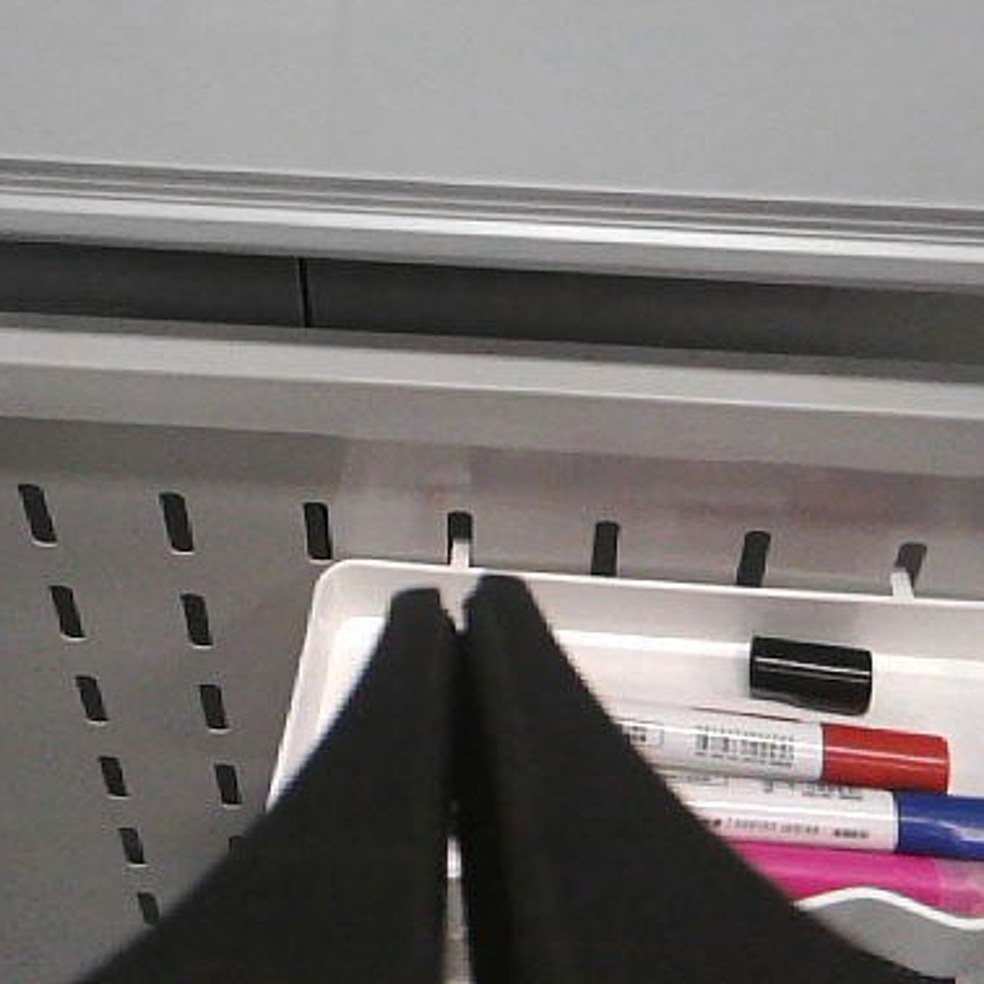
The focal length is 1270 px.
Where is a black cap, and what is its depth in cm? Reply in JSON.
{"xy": [813, 670], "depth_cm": 34.6}
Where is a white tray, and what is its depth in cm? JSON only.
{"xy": [665, 594], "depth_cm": 35.8}
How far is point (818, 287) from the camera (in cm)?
28.8
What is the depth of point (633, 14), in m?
0.25
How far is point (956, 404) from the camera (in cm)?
30.2
